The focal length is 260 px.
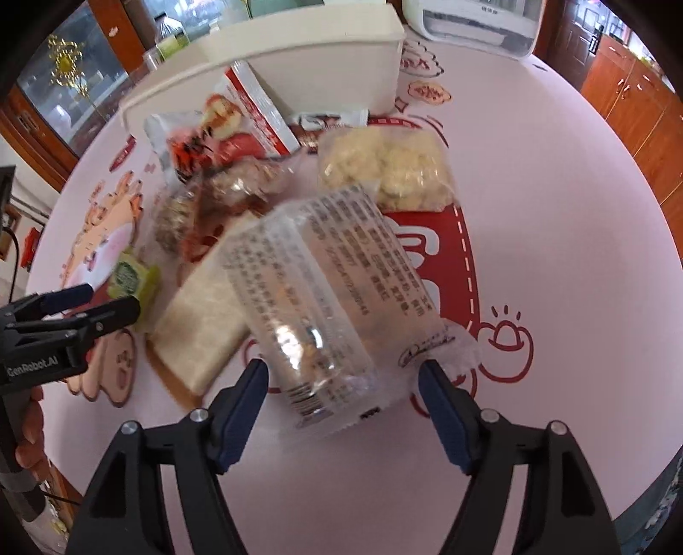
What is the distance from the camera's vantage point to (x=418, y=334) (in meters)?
0.11

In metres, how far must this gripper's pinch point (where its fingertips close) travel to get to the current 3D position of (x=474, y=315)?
0.08

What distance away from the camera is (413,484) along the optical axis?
109mm

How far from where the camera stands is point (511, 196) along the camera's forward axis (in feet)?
0.52

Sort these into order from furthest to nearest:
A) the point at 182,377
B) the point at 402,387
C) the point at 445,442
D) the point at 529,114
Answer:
1. the point at 529,114
2. the point at 182,377
3. the point at 402,387
4. the point at 445,442

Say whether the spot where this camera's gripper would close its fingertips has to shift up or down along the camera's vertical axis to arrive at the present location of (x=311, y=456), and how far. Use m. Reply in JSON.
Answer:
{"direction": "down", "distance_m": 0.051}

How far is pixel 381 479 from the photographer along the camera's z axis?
11.2 cm

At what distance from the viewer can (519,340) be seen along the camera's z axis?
12.7 cm

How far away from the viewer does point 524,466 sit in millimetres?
102

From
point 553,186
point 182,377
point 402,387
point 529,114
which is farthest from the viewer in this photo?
point 529,114

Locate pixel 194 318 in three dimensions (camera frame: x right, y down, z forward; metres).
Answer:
(-0.087, 0.015, 0.136)

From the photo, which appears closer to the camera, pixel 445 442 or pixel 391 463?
pixel 445 442

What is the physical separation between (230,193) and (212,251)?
0.128ft

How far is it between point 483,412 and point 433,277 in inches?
3.48

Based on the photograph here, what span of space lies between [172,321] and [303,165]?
0.14 metres

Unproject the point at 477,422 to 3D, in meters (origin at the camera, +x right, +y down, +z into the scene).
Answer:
(0.043, 0.041, 0.068)

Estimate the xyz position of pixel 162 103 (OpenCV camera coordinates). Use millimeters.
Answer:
(-173, -183, 154)

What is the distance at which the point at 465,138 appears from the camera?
0.593 feet

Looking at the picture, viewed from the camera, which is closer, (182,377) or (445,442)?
(445,442)

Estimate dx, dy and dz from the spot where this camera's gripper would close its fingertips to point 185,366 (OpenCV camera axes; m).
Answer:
(-0.094, 0.007, 0.001)

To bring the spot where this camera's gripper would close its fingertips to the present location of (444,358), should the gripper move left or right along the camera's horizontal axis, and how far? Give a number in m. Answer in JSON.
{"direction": "right", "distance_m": 0.045}

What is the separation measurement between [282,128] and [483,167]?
0.16 meters

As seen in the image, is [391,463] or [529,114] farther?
[529,114]

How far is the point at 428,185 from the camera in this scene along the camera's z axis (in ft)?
0.46

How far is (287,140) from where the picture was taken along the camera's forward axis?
0.561 feet

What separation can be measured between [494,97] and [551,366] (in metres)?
0.30

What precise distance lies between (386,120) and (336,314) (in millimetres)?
189
